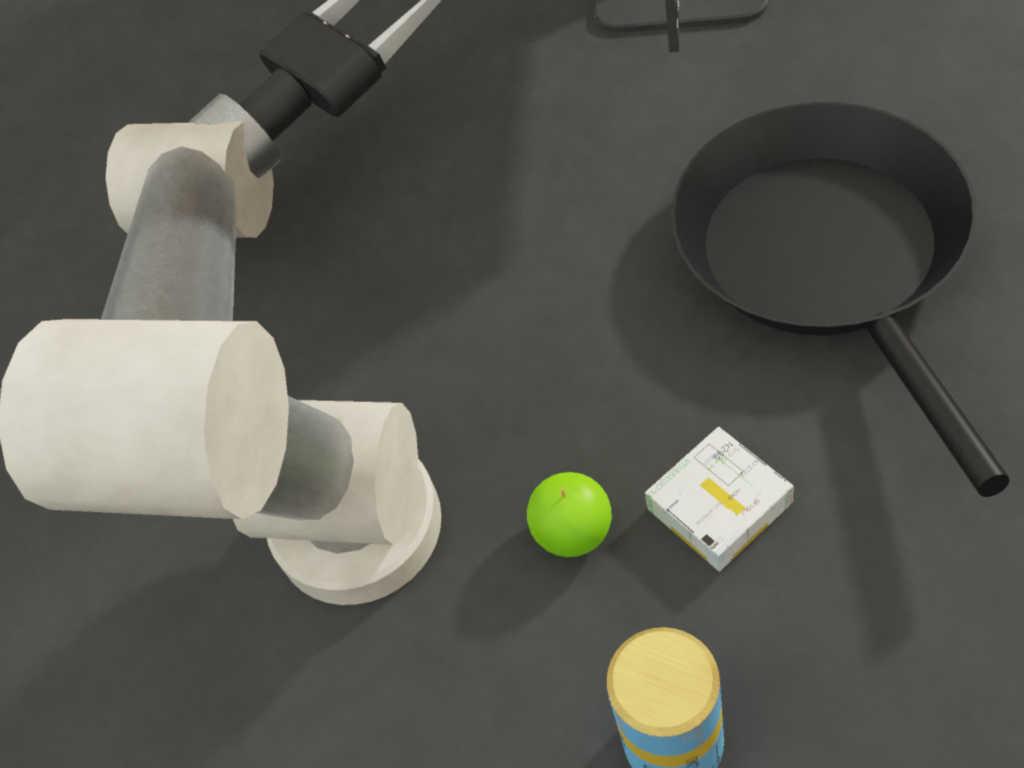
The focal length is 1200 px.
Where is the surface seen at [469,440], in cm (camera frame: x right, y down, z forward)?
(-3.4, 4.5, 96.3)

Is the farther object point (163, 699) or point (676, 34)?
point (676, 34)

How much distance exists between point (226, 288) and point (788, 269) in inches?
18.74

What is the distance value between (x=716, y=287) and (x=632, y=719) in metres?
0.40

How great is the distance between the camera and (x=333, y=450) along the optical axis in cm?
76.9

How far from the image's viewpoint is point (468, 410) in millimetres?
979

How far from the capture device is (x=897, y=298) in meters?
0.96

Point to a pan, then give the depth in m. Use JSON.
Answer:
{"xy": [836, 237], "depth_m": 1.009}

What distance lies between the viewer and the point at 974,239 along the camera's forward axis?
98.9 centimetres

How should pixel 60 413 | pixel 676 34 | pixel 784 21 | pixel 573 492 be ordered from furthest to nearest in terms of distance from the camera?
pixel 784 21, pixel 676 34, pixel 573 492, pixel 60 413

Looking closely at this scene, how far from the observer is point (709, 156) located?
1037mm

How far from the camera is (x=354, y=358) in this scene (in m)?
1.03

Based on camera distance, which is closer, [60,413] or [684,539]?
[60,413]

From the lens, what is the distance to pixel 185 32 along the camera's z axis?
131.6cm

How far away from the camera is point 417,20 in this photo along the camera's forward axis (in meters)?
1.07

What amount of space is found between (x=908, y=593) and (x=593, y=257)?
15.32 inches

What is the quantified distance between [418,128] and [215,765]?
0.62 m

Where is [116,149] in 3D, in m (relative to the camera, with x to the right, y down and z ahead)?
(-0.334, -0.198, 1.016)
